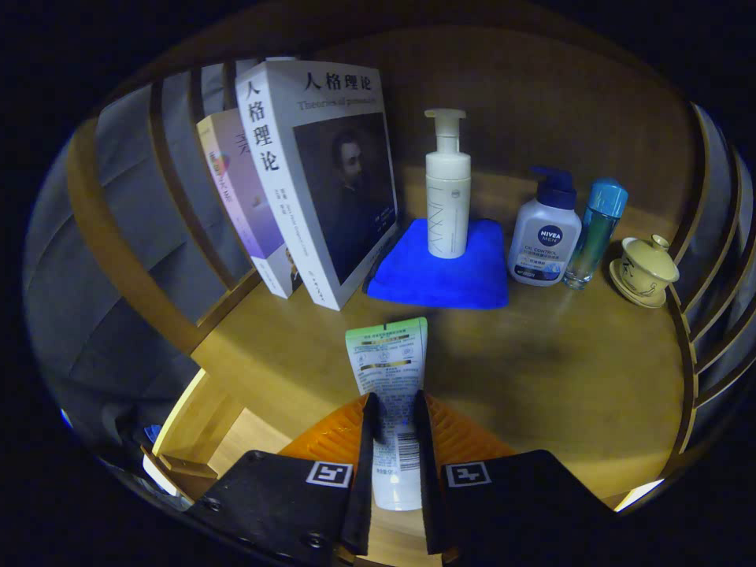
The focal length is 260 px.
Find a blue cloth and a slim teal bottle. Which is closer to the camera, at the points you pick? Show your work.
Blue cloth: at (424, 280), depth: about 24.1 cm
Slim teal bottle: at (606, 201), depth: about 15.1 cm
Compare the depths: 15.1 < 24.1
Closer: slim teal bottle
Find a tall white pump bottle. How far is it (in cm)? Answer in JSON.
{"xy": [449, 164], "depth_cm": 19.2}
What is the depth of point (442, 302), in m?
0.24
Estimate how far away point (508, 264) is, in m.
0.26
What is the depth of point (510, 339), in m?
0.21
